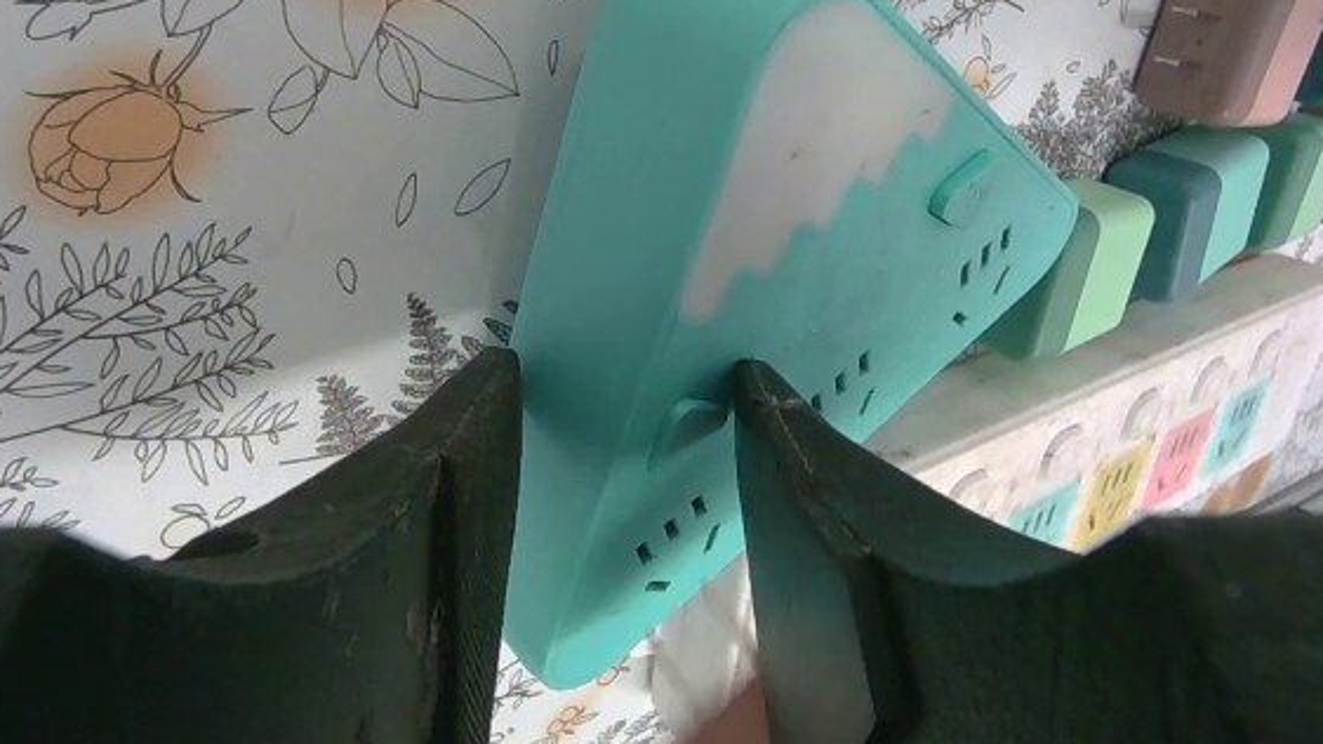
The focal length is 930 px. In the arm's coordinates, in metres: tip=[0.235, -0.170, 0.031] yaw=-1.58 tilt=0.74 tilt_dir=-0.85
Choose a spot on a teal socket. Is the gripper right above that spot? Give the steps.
Teal socket: at (766, 231)
Spot straight below the gripper: (622, 372)
Gap right in the image ≈ 0.013 m
Gap up in the image ≈ 0.027 m
Image right, in the arm's axes = (cos(yaw), sin(yaw)) = (cos(-1.58), sin(-1.58)) = (-0.009, -1.000)
Image up, in the arm's axes = (-sin(yaw), cos(yaw)) = (1.000, -0.009)
Move = gap right × image right + gap up × image up = 0.013 × (-0.009, -1.000) + 0.027 × (1.000, -0.009) = (0.027, -0.013) m
Target = tip + move = (0.235, -0.170) + (0.027, -0.013) = (0.262, -0.183) m
Length of the move = √(0.027² + (-0.013)²) = 0.030 m
Lined up (within 0.02 m)? 0.030 ≥ 0.02, so no
